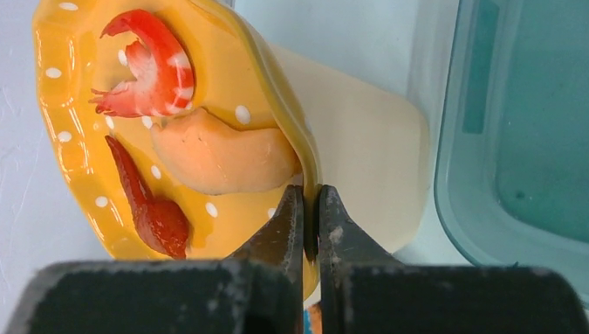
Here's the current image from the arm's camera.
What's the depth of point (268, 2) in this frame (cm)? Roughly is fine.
58 cm.
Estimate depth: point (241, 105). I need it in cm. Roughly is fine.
15 cm.
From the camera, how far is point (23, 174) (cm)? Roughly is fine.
51 cm.
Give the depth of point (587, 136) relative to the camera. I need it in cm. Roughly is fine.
33 cm.
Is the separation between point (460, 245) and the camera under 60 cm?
Yes.
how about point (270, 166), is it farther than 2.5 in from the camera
Yes.
